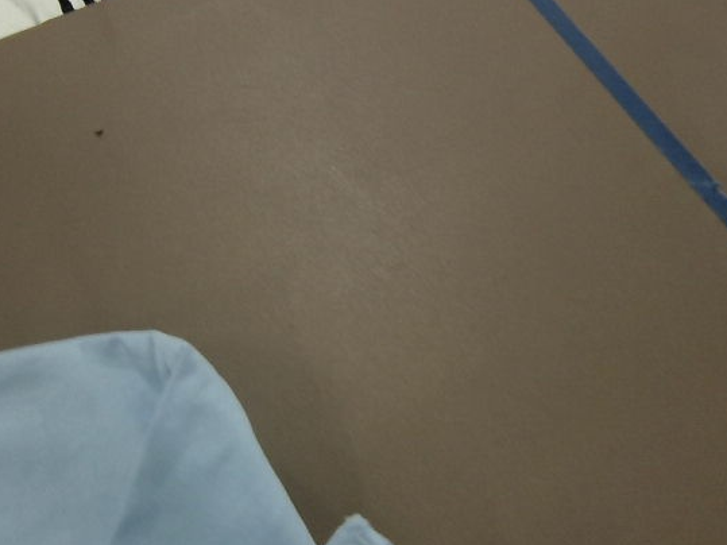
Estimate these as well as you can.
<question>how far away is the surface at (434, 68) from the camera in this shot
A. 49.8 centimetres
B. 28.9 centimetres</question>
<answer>B</answer>
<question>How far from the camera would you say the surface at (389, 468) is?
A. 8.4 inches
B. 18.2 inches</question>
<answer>A</answer>
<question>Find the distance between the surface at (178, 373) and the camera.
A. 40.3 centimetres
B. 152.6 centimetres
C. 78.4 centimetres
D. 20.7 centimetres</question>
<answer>D</answer>
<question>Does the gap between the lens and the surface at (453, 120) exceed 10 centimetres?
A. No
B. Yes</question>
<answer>B</answer>
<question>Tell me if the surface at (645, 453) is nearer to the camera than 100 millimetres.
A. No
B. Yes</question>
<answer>A</answer>
